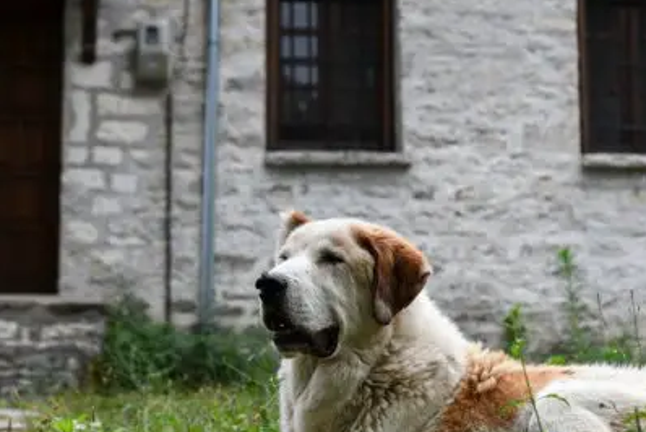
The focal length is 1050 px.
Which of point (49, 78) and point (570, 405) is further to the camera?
point (49, 78)

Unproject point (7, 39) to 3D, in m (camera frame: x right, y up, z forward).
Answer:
(-2.66, 1.48, 8.82)

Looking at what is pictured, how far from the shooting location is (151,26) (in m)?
8.25

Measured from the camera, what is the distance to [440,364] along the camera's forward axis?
3.17 m

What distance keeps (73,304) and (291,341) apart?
196 inches

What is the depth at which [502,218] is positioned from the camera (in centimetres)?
857

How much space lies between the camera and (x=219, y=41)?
28.0ft

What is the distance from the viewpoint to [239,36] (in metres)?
8.57

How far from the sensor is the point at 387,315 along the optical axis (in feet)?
10.2

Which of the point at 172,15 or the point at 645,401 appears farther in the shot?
the point at 172,15

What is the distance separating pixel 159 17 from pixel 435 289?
3.16 m

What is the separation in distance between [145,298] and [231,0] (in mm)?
2517

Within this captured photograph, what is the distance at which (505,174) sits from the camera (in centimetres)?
864

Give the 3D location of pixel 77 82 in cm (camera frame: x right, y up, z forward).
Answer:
(-197, 107, 840)

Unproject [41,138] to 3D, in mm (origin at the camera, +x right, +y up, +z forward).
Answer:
(-2370, 649, 8817)

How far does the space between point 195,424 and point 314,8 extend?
5402mm

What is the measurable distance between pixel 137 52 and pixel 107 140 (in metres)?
0.74

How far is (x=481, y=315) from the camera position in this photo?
8.43m

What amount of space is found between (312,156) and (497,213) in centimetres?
158

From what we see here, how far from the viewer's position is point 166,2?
860 cm

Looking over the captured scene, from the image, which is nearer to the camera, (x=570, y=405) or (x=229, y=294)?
(x=570, y=405)
